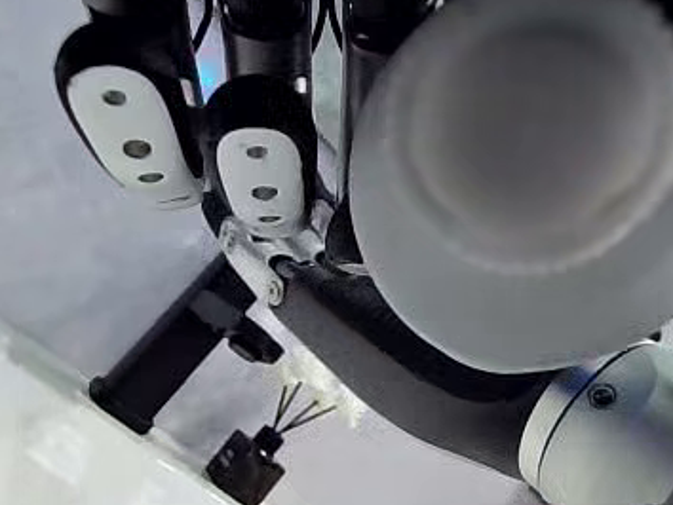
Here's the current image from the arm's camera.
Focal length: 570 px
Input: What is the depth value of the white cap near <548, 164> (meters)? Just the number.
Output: 0.057
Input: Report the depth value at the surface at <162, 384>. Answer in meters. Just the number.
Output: 0.453
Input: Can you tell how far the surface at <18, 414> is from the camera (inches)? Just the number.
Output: 13.5
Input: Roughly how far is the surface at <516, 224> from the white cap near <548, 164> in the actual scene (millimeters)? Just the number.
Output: 8
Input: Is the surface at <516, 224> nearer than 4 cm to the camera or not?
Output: No
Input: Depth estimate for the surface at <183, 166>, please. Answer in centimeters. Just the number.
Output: 10.4
